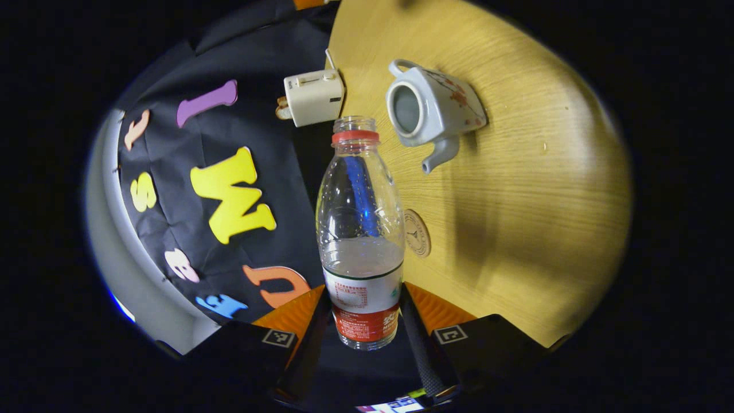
Estimate the distance between the camera and pixel column 362, row 186.
1. 5 centimeters
2. 10 centimeters
3. 3 centimeters
4. 2 centimeters
Answer: 2
Give me the depth of pixel column 492, row 190.
1. 9 centimeters
2. 16 centimeters
Answer: 2
I want to know how far pixel column 492, row 190 is from pixel column 359, row 261.
1. 9 centimeters
2. 16 centimeters
Answer: 2
